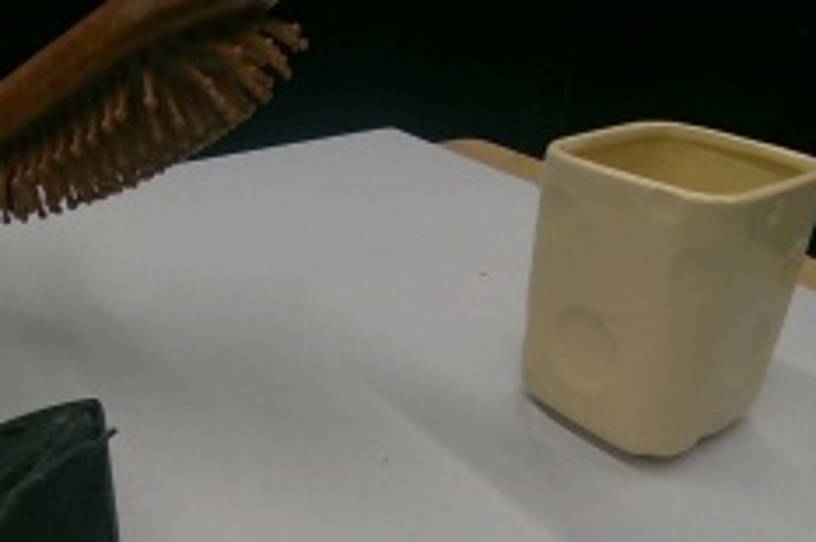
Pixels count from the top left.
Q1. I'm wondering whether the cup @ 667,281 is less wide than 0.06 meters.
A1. nope

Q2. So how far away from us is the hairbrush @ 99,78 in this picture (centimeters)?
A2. 21.9 centimeters

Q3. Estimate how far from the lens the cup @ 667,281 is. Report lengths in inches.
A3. 10.0 inches

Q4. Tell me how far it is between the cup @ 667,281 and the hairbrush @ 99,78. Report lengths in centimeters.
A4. 18.7 centimeters

